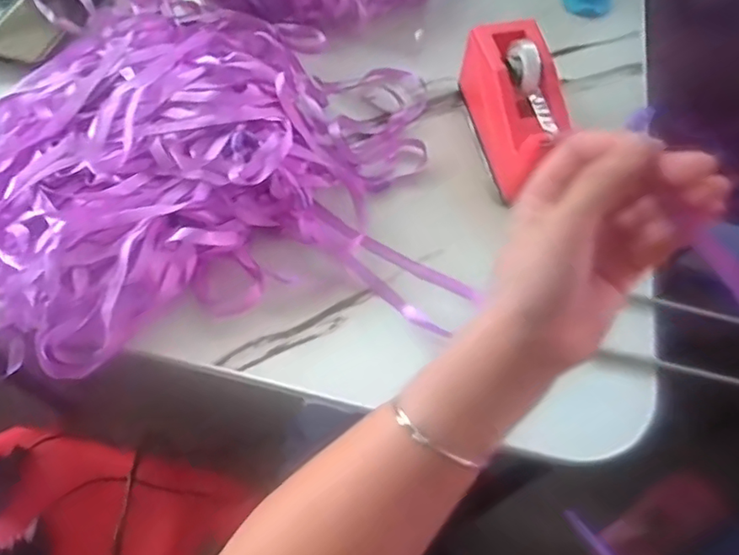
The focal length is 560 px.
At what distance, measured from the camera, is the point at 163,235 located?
1.345ft

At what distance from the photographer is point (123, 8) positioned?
55.5 cm

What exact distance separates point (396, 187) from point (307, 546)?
28.4 cm

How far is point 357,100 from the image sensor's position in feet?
1.70

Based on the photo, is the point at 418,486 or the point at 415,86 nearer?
the point at 418,486

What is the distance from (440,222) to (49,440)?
18.92 inches

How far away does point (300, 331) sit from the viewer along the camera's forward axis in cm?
41.6

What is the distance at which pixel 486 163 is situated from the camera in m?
0.49

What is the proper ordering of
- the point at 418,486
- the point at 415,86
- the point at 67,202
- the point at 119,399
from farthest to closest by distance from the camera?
1. the point at 119,399
2. the point at 415,86
3. the point at 67,202
4. the point at 418,486

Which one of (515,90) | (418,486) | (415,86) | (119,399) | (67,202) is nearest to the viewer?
(418,486)

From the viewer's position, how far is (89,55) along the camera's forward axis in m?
0.48

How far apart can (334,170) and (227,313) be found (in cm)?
14.4

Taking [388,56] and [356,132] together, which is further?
[388,56]

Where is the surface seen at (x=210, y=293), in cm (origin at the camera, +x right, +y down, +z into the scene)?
(-12.1, 1.2, 41.8)

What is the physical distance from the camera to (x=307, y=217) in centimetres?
43.1

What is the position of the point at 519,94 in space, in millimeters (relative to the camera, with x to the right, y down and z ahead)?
(119, -147, 452)

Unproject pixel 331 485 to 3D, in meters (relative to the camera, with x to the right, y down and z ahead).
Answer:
(-0.020, 0.104, 0.289)

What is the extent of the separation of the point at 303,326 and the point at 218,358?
65mm

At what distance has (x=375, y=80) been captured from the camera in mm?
530

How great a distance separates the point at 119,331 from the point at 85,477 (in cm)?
26.4

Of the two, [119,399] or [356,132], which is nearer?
[356,132]

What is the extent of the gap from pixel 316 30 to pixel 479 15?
18.8cm

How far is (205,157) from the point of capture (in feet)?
1.36
